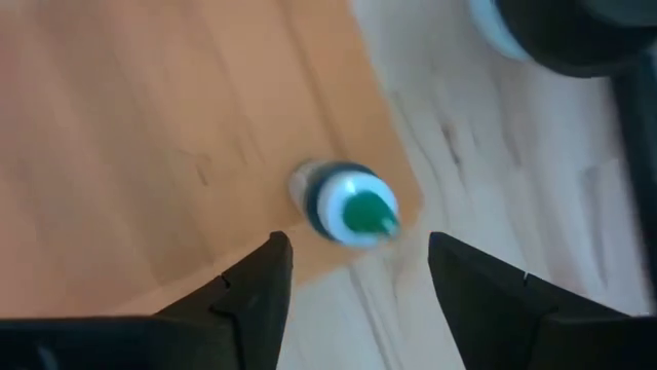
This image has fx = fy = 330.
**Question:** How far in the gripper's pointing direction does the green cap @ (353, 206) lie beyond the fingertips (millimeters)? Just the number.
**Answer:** 11

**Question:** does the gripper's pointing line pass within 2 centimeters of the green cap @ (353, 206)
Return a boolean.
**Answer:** true

